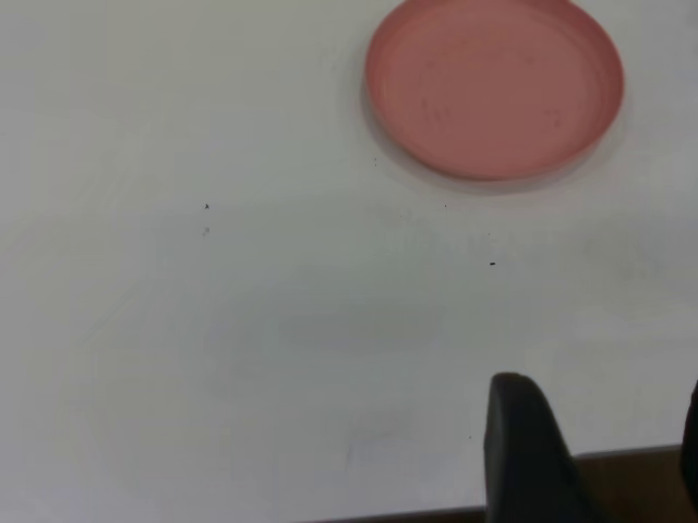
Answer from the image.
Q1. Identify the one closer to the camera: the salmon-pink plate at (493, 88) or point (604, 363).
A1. That's point (604, 363).

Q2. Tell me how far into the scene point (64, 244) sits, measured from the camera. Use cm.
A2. I'd estimate 48.6 cm.

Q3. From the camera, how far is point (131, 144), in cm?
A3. 52.3 cm.

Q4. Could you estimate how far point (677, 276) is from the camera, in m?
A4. 0.465 m or so.

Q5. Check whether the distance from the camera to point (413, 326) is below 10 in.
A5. no

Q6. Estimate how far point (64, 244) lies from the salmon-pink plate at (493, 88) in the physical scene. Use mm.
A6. Just about 348 mm.

